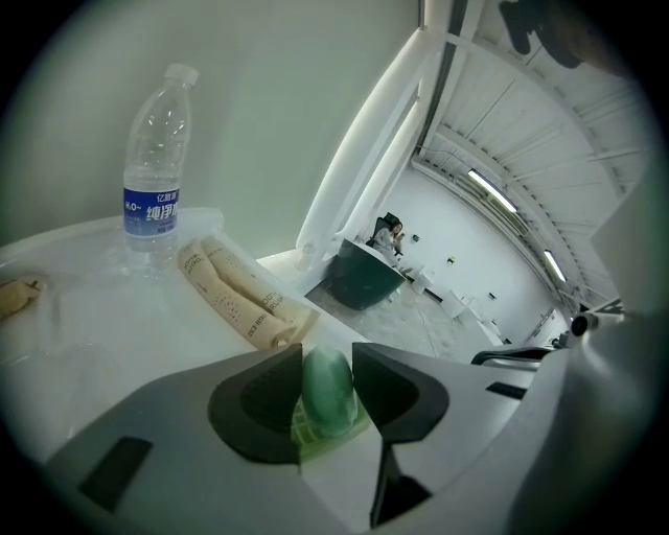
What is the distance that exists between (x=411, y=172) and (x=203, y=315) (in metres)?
4.151

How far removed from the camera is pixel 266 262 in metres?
0.814

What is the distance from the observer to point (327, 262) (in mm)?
1390

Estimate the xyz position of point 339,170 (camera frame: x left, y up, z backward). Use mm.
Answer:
(-44, 573, -852)

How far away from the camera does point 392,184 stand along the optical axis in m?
2.298

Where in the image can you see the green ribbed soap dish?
(302, 431)

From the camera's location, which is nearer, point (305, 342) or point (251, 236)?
point (305, 342)

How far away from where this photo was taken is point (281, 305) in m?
0.175

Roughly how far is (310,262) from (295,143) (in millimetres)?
670

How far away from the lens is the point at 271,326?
14.6 cm

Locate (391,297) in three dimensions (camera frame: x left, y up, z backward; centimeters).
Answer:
(-95.2, -48.1, -240.8)

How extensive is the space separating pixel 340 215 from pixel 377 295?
893 mm

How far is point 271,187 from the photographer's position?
0.568 meters

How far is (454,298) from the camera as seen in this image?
2.941 metres

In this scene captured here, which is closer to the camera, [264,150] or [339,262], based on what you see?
[264,150]

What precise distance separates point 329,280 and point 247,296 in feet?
5.341

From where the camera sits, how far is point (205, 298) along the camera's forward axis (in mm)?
149

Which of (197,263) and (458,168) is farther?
(458,168)
